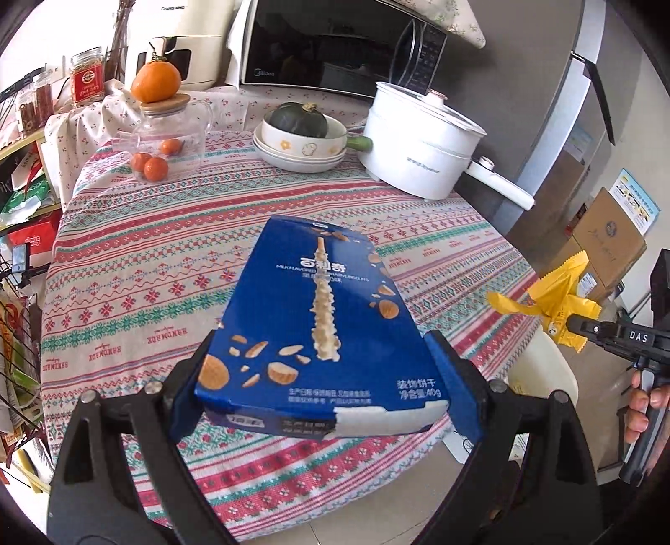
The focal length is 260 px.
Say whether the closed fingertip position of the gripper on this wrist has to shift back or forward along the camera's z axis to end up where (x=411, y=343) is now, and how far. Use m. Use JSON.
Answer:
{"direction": "back", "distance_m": 0.027}

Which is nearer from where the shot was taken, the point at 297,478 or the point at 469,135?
the point at 297,478

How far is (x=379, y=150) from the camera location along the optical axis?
0.427 metres

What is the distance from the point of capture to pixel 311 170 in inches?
16.23

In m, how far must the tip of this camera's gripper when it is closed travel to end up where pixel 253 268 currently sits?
0.050

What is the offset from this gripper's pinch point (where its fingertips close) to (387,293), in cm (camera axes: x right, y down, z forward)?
(3.4, -1.9, 0.4)

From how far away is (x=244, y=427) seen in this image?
0.242 ft

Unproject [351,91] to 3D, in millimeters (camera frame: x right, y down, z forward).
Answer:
(63, -390, 487)

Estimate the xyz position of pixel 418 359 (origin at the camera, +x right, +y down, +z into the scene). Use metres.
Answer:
(0.039, 0.039, 0.096)

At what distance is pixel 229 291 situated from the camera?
24.8 cm

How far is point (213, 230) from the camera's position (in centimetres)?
29.7

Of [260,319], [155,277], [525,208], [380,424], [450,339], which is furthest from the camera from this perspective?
[525,208]

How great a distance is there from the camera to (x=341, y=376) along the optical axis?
0.275 feet

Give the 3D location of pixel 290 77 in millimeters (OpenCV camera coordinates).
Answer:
(-67, -371, 414)

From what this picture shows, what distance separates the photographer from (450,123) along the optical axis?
330 millimetres

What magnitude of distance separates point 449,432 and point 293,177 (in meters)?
0.420

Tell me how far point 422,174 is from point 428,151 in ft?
0.144

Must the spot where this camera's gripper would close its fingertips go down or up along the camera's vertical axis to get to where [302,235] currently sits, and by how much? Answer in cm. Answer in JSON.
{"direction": "up", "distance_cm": 5.4}

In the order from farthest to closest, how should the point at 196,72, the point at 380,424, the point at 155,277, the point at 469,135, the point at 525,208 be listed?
the point at 525,208 → the point at 196,72 → the point at 469,135 → the point at 155,277 → the point at 380,424

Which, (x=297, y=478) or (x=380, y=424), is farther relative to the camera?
(x=297, y=478)

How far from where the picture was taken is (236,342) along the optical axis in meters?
0.089

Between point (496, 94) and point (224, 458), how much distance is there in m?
0.883

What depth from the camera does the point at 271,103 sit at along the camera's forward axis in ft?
1.527

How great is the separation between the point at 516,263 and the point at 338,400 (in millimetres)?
512

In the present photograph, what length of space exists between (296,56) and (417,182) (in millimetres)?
342

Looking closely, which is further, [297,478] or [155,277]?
[155,277]

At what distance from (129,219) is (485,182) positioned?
2.140ft
